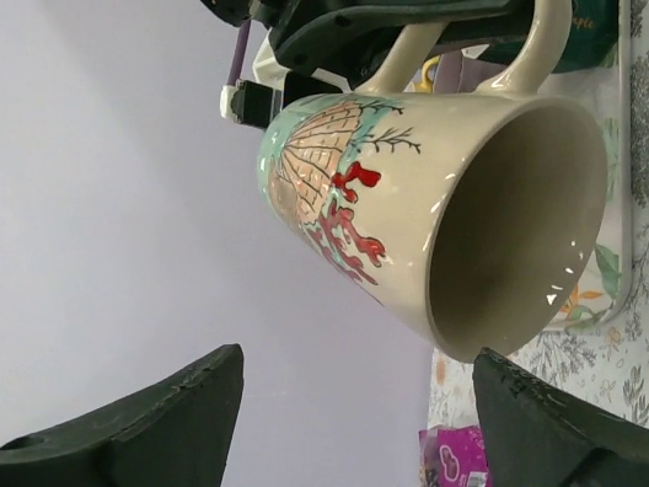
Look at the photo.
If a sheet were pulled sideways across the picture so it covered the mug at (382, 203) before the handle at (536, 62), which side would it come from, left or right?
left
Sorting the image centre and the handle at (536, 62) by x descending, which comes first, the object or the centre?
the object
